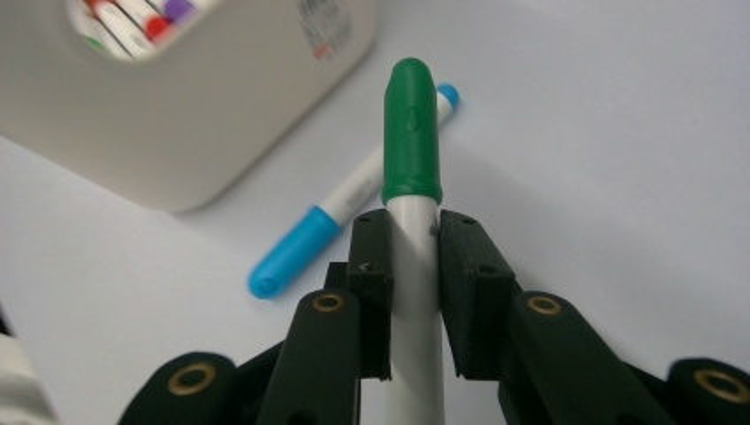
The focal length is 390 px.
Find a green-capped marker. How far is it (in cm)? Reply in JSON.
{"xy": [413, 160], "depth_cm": 10.6}
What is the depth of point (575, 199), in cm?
17.1
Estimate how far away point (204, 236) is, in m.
0.196
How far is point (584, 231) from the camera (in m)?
0.165
